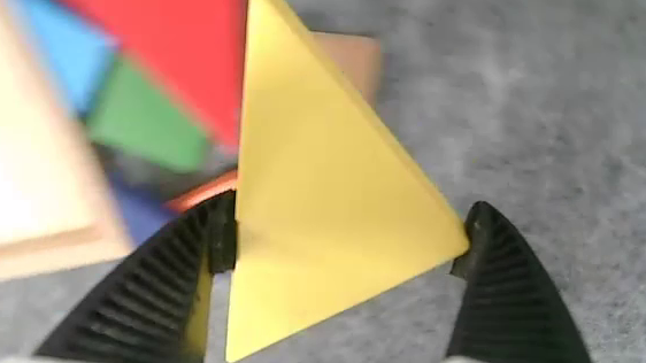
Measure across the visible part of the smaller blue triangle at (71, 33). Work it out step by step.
Actual size ~ 1.9 cm
Endpoints: (39, 51), (91, 23)
Size in pixels = sqrt((91 - 39)**2 + (51 - 23)**2) = 59 px
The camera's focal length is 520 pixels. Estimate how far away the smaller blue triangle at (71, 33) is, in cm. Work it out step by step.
Distance from the camera = focal length * actual size / size in pixels = 520 * 1.9 / 59 = 16.7 cm
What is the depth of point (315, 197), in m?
0.11
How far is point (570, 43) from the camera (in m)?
0.17
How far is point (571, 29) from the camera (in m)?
0.17
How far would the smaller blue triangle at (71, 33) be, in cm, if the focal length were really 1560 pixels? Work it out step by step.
Distance from the camera = focal length * actual size / size in pixels = 1560 * 1.9 / 59 = 50.2 cm
